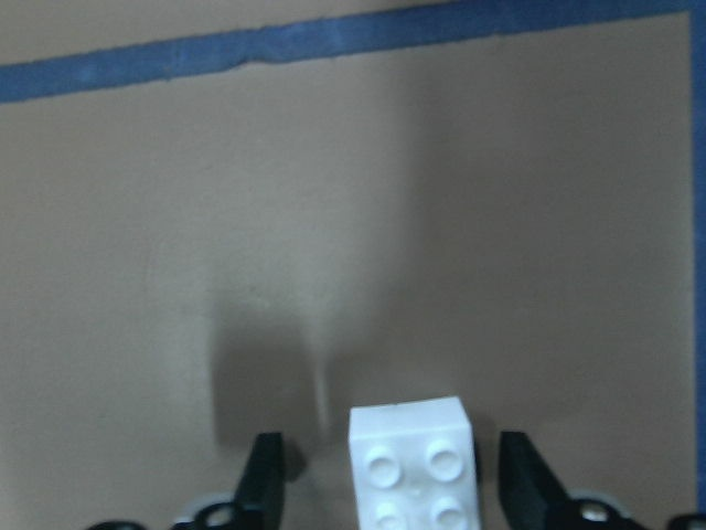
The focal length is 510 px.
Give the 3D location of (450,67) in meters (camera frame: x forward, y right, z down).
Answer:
(0.141, 0.026, -0.055)

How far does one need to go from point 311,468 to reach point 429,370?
0.158ft

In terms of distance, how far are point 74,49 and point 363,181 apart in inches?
3.49

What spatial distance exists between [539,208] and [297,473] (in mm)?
108

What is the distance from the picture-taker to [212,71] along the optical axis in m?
0.143

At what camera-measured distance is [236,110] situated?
0.144 m

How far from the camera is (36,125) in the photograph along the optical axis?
14.6cm

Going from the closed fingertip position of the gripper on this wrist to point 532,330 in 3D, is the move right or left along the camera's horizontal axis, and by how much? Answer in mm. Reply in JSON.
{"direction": "right", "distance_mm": 40}

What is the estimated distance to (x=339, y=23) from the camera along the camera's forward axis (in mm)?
140

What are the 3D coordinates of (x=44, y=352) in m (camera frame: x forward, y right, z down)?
(0.156, -0.095, 0.026)

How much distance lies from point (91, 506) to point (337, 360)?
93mm

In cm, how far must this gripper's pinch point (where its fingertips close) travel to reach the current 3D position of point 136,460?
8.1

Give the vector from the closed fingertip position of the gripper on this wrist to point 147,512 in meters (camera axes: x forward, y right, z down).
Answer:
(0.002, -0.079, 0.021)

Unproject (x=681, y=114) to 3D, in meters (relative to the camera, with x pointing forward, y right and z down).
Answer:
(0.141, 0.090, -0.042)

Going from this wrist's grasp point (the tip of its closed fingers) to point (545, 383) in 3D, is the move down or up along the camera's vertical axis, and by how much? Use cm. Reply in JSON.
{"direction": "up", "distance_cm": 2.3}

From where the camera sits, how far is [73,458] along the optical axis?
0.161 meters

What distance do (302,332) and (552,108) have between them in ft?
0.313

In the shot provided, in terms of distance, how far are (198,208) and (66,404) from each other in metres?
0.075

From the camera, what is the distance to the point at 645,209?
5.71 inches

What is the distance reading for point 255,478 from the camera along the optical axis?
0.125 meters

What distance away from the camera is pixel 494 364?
0.153m

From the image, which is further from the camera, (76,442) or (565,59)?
(76,442)

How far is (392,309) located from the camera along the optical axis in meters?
0.151
